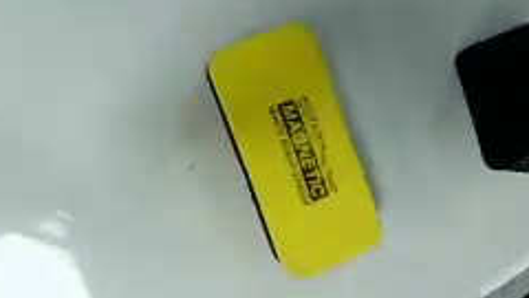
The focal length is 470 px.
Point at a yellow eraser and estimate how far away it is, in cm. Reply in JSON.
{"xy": [270, 80], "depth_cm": 20.0}
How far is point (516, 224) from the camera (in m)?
0.233
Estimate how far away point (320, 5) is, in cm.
23.1
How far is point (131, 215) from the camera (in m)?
0.220
